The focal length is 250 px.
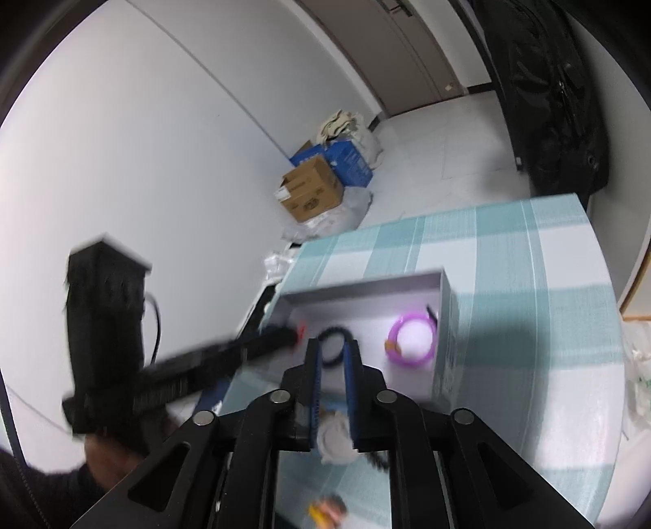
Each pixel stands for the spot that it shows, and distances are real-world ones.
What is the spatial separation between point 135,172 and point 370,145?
4.418 feet

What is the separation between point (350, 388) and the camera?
87mm

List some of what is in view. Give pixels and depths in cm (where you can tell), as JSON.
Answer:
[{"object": "box", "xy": [446, 293], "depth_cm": 16.6}, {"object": "white charm", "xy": [335, 442], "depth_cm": 17.6}, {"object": "pink bracelet", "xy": [410, 337]}, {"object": "black bracelet", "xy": [329, 339]}]

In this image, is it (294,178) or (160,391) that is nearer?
(160,391)

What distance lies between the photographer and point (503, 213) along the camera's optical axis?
233 mm

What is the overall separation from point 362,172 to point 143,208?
1.151 m

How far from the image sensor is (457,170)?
1018 mm

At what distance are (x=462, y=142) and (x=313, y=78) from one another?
3.987ft

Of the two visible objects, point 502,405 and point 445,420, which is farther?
point 502,405

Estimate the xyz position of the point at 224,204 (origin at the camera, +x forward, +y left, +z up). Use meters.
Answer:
(1.024, 0.484, 0.352)

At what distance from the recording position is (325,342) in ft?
0.906

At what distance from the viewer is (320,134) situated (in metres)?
1.329

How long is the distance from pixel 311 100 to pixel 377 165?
0.700m

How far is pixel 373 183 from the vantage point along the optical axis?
4.507ft

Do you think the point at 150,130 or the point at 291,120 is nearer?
the point at 150,130

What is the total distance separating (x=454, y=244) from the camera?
25.5cm

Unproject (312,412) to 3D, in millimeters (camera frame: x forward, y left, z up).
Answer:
(72, 6, -42)

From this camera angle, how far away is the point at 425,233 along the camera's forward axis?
29.5cm
